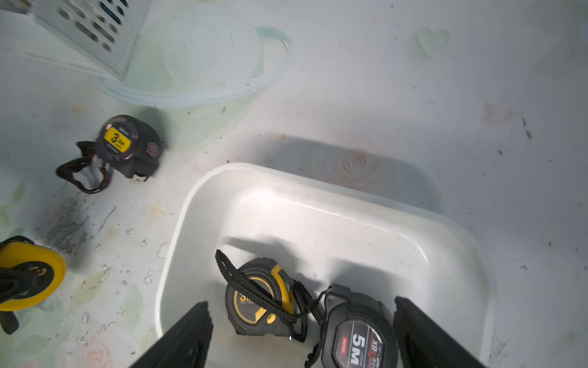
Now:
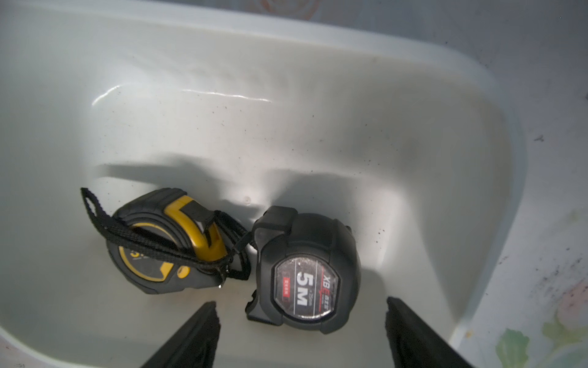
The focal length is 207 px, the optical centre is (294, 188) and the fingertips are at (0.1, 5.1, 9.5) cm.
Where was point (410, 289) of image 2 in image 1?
out of view
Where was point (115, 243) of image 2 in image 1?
[234, 288]
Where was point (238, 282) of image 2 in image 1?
[297, 341]
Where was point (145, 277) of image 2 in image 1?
[243, 318]
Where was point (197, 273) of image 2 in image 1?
[280, 322]
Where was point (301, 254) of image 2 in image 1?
[358, 318]
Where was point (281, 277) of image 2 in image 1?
[341, 336]
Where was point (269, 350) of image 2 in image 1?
out of view
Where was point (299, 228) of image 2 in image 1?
[356, 301]
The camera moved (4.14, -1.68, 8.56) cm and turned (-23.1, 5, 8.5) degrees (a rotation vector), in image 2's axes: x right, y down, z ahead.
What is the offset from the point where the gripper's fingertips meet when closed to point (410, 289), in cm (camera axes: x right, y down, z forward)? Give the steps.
Same point in image 1: out of view, so can't triangulate
Depth ≈ 13.2 cm
Right of the camera ≈ 7.4 cm
Down from the camera ≈ 6.0 cm
Offset = (right, down, depth) - fingertips = (7.4, 6.0, 13.2) - (0.1, 5.1, 9.5) = (7.3, 0.9, 3.7) cm
Between the fingers? no
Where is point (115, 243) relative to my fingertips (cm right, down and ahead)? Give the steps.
Same point in image 1: (234, 288)
Lens distortion: small
Corrected for the turn = (234, 288) rotated by (23.1, -5, -8.5) degrees = (230, 207)
Shift in x = 230 - 115 = 115 px
Pixels from centre = 230 - 294 = -64 px
Depth = (focal length * move right - pixels from centre * move ahead) / shift = (207 * 4.14 - (-64) * 8.56) / 115 = (856.98 - (-547.84)) / 115 = 1404.82 / 115 = 12.2 cm
Right of the camera ≈ -10.6 cm
Down from the camera ≈ 3.0 cm
Offset = (right, down, depth) - fingertips = (-10.6, 3.0, 12.2) - (0.1, 5.1, 9.5) = (-10.7, -2.1, 2.7) cm
Between the fingers? no
